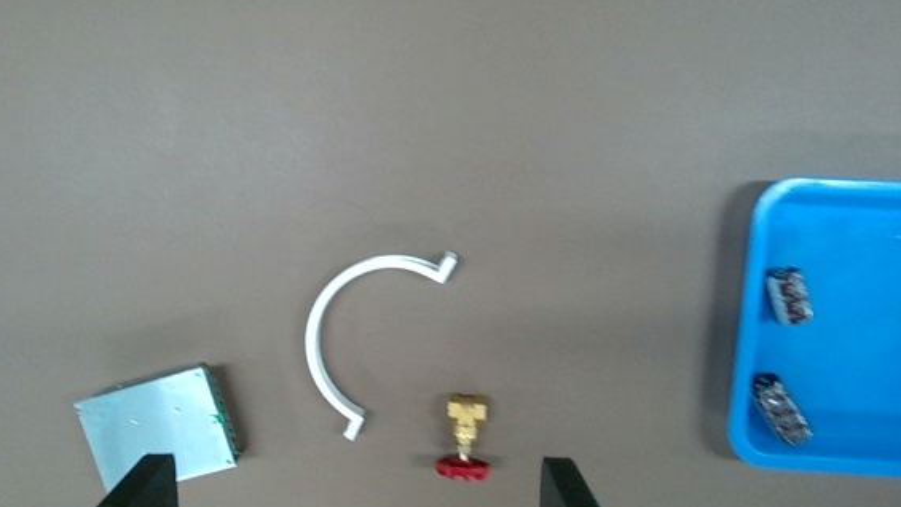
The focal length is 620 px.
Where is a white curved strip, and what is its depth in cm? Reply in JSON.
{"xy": [440, 273], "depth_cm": 55.6}
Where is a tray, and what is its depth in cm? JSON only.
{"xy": [830, 227], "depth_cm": 55.5}
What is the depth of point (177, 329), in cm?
60.1
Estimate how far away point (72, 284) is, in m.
0.60
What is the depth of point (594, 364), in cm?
58.3
